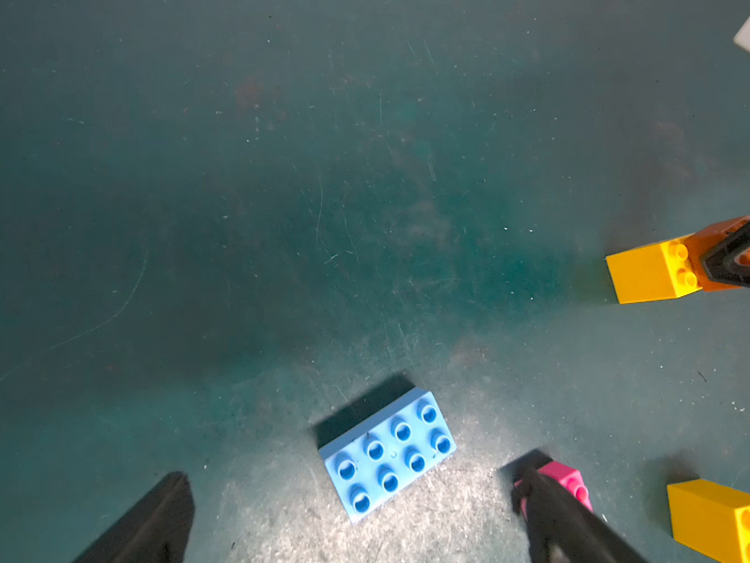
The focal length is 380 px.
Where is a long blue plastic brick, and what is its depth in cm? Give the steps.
Position in the image: (386, 453)
Edges: (335, 487), (443, 417)
Apparent size = sqrt((443 - 335)^2 + (487 - 417)^2) = 129 px
True size: about 6.1 cm
Distance = focal length * true size / apparent size = 380 * 6.1 / 129 = 18.0 cm
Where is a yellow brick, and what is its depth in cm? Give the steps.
Position in the image: (726, 522)
Edges: (716, 560), (737, 491)
Apparent size = sqrt((737 - 716)^2 + (560 - 491)^2) = 72 px
True size: about 4.0 cm
Distance = focal length * true size / apparent size = 380 * 4.0 / 72 = 21.1 cm
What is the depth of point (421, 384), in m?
0.210
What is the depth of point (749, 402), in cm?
27.0
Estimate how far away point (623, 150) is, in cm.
27.0
